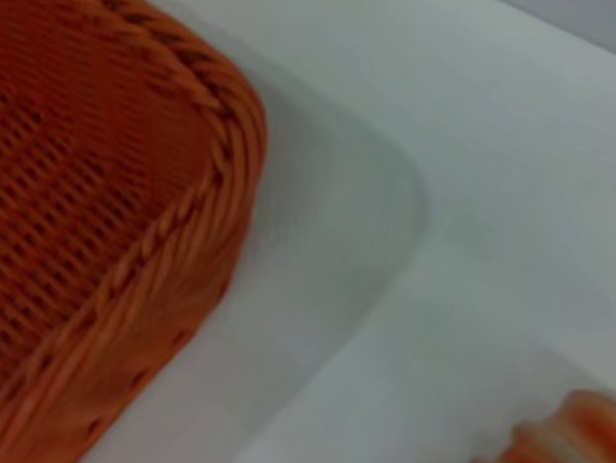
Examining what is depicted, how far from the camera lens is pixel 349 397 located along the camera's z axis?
0.839 feet

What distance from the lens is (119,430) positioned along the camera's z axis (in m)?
0.27

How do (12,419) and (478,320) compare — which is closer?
(12,419)

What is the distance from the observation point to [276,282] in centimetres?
28.1

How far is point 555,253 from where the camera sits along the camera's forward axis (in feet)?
0.85

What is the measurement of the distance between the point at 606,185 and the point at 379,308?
0.09m

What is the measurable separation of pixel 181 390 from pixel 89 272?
0.06 metres

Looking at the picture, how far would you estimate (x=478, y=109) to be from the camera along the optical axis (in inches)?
11.46

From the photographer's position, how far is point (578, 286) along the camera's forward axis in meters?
0.25

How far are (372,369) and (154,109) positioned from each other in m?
0.11

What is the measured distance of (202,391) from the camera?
27.0 cm

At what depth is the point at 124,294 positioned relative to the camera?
0.619 feet

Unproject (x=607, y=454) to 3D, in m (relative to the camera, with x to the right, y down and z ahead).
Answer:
(0.085, 0.063, 0.217)

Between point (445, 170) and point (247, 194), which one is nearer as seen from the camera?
point (247, 194)

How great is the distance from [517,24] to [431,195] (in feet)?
0.27

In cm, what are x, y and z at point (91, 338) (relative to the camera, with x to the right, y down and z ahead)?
(-5.2, 2.6, 18.6)

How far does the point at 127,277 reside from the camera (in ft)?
0.64

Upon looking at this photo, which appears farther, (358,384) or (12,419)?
(358,384)

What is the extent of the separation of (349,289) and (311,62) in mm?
104

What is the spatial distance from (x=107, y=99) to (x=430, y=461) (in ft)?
0.55

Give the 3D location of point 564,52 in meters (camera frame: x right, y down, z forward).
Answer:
(0.098, -0.068, 0.293)
